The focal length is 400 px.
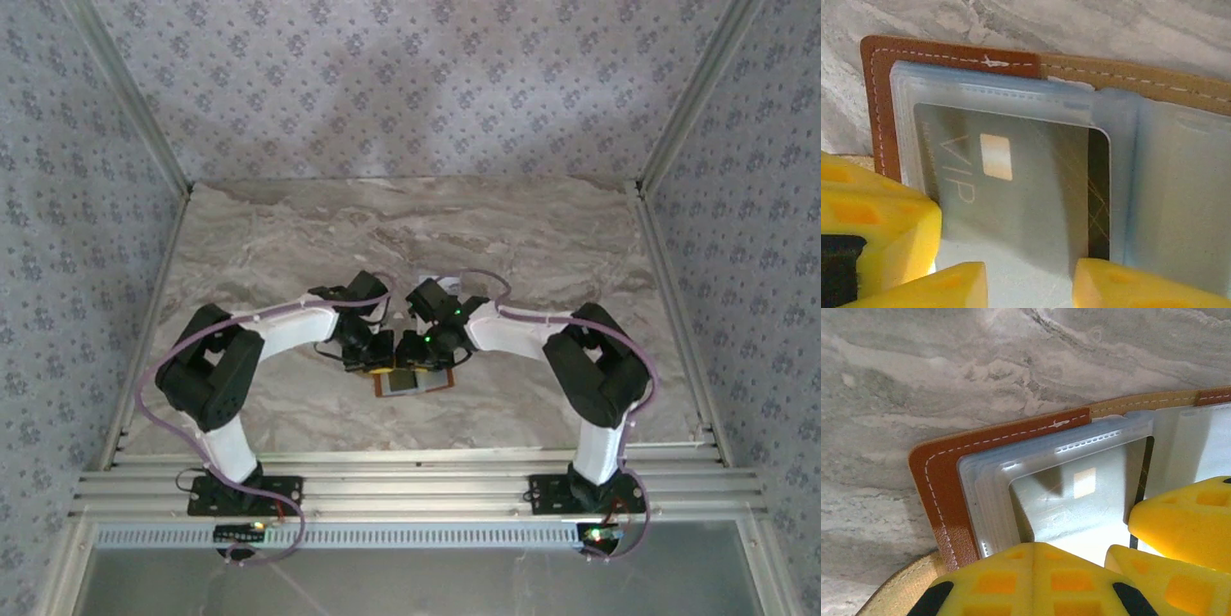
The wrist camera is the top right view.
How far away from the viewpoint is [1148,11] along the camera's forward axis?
0.253ft

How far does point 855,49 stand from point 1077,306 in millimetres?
98

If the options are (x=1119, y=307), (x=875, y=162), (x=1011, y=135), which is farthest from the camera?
(x=875, y=162)

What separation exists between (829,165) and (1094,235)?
6.9cm

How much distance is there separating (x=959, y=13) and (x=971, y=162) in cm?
3.8

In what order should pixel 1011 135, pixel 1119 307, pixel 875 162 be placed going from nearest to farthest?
pixel 1119 307, pixel 1011 135, pixel 875 162

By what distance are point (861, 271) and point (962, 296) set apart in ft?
0.065

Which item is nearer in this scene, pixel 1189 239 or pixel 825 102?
pixel 1189 239

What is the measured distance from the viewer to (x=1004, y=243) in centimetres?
10.6

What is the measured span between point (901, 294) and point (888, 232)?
1.5cm

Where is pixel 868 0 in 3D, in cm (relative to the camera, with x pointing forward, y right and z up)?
(11.2, -4.5, 4.4)

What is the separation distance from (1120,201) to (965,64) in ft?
0.162

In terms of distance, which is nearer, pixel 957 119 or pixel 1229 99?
pixel 1229 99

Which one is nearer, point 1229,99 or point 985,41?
point 1229,99

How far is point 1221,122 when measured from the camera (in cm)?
7.7

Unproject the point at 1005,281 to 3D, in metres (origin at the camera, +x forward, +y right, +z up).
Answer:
(0.111, -0.005, -0.034)

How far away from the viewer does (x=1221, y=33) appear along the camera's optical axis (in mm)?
72

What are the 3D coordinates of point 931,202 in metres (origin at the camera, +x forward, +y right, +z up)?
(0.112, -0.026, -0.013)

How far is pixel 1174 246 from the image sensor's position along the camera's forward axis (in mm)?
90

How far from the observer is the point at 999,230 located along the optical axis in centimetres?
10.5

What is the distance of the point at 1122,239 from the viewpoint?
0.093 meters

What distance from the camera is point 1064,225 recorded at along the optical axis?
95mm

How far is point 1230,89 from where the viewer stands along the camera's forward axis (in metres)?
0.074
